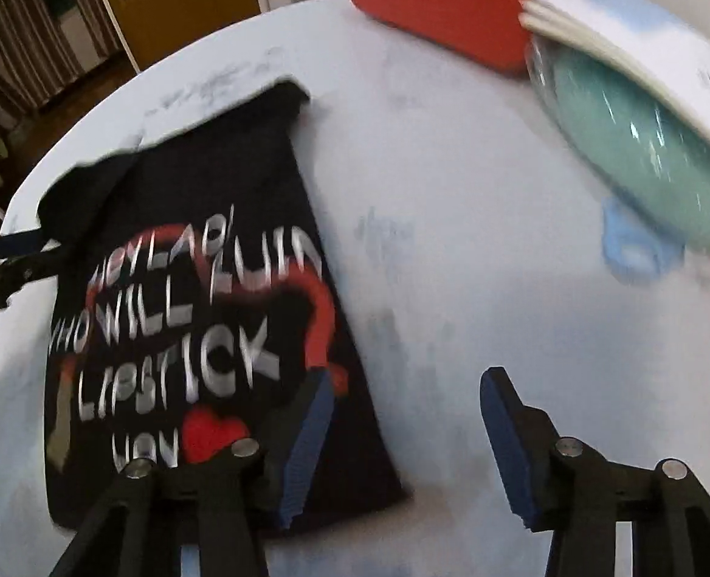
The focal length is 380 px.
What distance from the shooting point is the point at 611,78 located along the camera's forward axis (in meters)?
0.174

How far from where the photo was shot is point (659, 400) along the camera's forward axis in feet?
0.500

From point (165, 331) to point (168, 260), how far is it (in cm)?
4.8

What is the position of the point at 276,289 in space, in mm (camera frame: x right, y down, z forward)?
(-43, 0, 201)

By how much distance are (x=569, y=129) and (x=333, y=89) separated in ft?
0.735

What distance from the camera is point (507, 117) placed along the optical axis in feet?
0.907

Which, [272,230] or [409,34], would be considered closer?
[272,230]

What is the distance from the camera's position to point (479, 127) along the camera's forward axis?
0.274 meters

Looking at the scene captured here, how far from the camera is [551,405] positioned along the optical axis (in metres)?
0.168

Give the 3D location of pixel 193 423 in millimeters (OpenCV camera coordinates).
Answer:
(-84, 68, 169)

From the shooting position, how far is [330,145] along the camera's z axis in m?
0.289

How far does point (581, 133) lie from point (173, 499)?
0.991 ft

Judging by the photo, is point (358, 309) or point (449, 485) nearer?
point (449, 485)

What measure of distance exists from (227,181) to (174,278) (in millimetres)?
78

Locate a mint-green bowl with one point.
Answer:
[662,158]

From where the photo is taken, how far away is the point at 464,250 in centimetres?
22.1

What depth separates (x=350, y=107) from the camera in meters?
0.311

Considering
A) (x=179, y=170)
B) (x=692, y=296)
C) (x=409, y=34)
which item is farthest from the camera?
(x=409, y=34)
